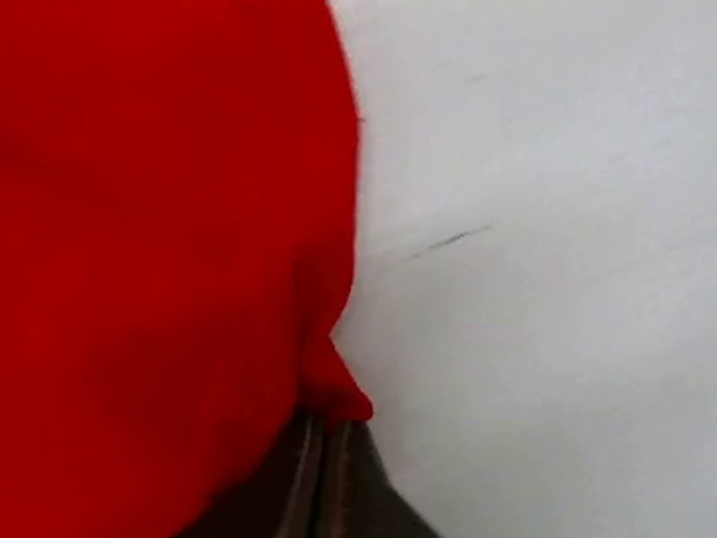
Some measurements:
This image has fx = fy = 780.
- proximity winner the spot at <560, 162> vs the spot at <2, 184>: spot at <2, 184>
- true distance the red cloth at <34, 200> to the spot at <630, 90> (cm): 10.8
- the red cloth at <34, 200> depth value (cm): 13.0
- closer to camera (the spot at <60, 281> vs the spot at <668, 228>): spot at <60, 281>
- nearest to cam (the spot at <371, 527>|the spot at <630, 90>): spot at <371, 527>
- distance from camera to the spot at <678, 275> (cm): 15.7
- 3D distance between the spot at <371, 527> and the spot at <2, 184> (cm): 8.3
